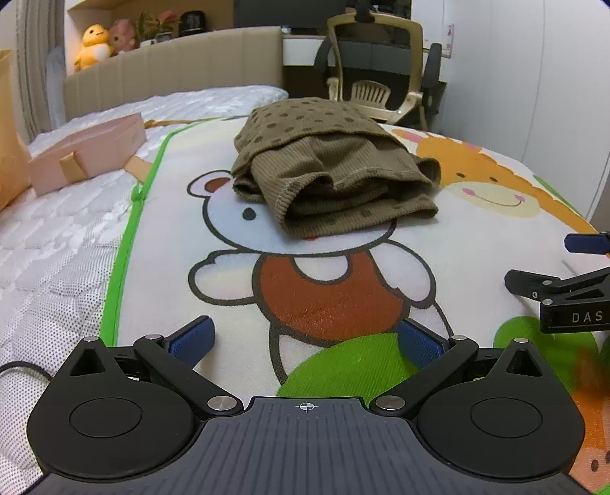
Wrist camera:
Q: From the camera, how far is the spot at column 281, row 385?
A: 12.2 cm.
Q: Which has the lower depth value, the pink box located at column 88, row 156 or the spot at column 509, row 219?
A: The spot at column 509, row 219.
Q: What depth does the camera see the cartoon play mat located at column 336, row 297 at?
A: 16.8 cm.
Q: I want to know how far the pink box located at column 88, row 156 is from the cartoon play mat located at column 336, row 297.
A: 42.4 cm.
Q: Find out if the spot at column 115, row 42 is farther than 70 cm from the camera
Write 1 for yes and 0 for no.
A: 1
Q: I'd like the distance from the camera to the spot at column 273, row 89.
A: 109.0 cm.
